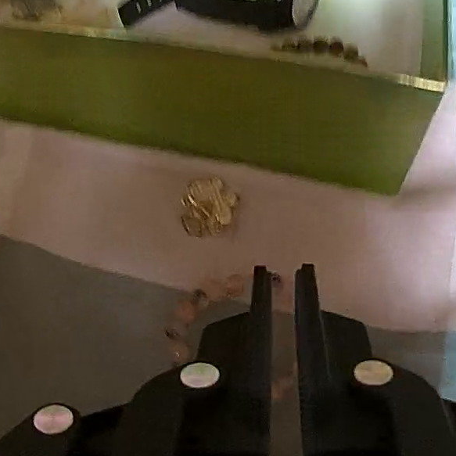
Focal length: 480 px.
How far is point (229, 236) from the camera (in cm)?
19.1
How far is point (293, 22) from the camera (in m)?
0.241
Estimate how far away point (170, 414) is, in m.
0.067
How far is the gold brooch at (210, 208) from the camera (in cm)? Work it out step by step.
Real size ≈ 2.4 cm
Edges: (210, 177), (210, 236)
Size in pixels = 236 - 177 = 59 px
Depth = focal length * real size / size in pixels = 480 * 2.4 / 59 = 19.5 cm
